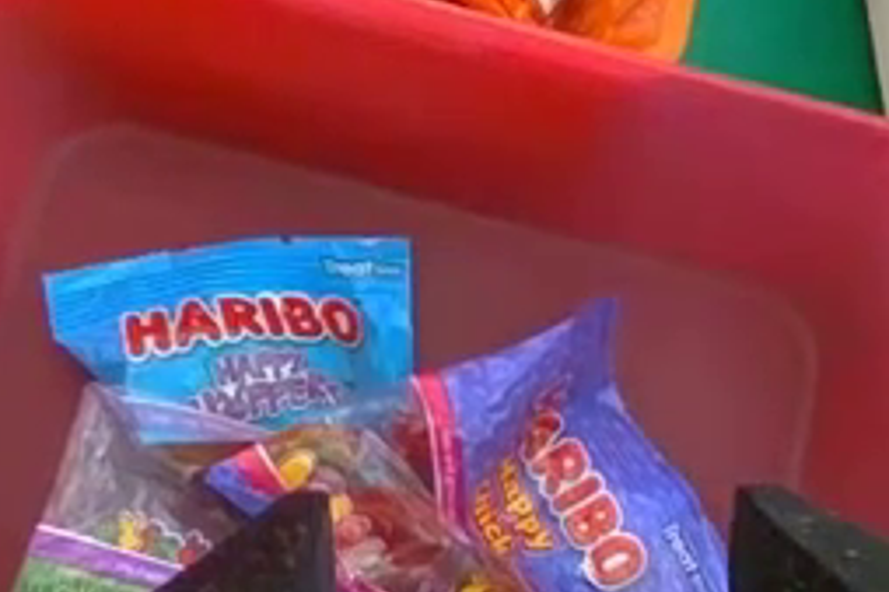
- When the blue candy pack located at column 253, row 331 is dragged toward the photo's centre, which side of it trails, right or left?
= left
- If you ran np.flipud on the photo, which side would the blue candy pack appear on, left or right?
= left
